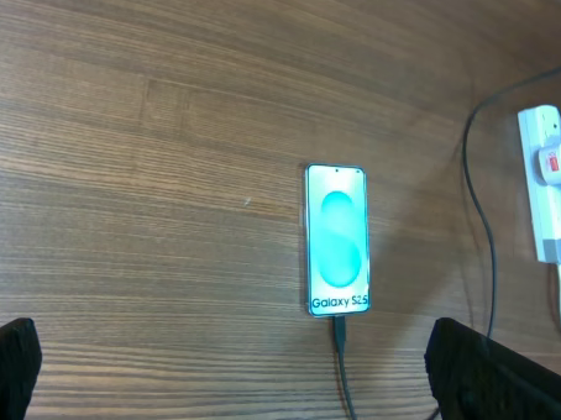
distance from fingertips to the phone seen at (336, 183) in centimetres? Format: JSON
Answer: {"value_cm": 32}
